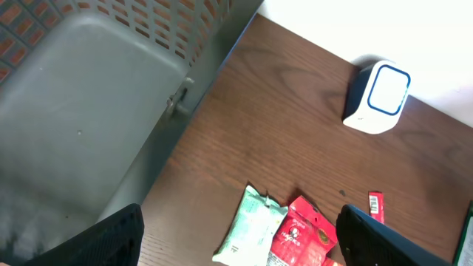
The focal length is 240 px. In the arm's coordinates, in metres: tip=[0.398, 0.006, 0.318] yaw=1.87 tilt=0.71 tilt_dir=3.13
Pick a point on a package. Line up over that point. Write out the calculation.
Package: at (244, 250)
Going straight down, the gripper lands at: (188, 192)
Offset right in the picture ≈ 0.091 m
Offset up in the picture ≈ -0.090 m
Picture right, in the arm's axes = (cos(yaw), sin(yaw)) = (cos(1.87), sin(1.87)) = (-0.295, 0.956)
Picture up, in the arm's axes = (-sin(yaw), cos(yaw)) = (-0.956, -0.295)
Move = offset right × picture right + offset up × picture up = 0.091 × (-0.295, 0.956) + (-0.090) × (-0.956, -0.295) = (0.059, 0.114) m
Goal = tip + move = (0.398, 0.006) + (0.059, 0.114) = (0.457, 0.120) m
Distance to move = √(0.059² + 0.114²) = 0.128 m
Lined up before the move (within 0.02 m)? 0.128 ≥ 0.02, so no
